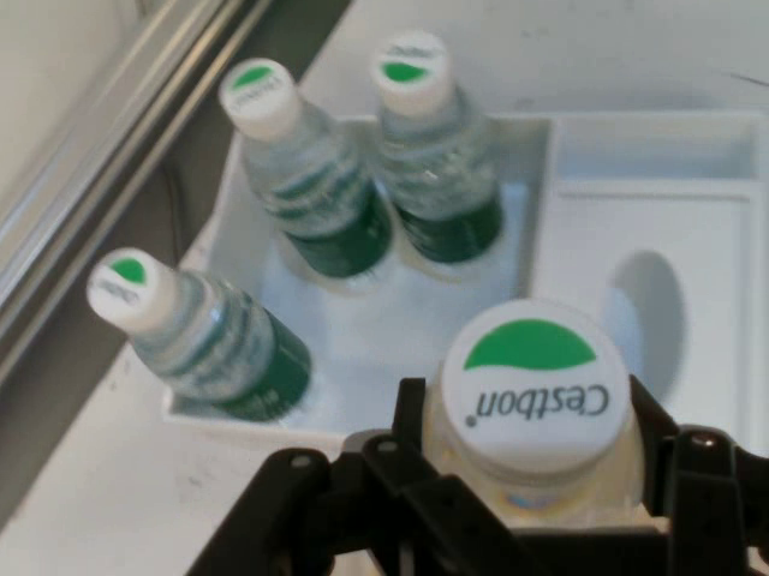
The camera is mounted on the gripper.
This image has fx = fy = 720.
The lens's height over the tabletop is 43.5 cm.
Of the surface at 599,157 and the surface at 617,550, the surface at 599,157 is lower.
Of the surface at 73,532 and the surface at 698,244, the surface at 73,532 is lower.
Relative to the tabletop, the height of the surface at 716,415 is 7.5 cm.
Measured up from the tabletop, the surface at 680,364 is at 7.3 cm.
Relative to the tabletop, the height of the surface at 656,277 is 6.2 cm.
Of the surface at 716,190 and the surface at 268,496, the surface at 268,496 is higher.
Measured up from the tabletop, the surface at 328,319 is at 0.0 cm.
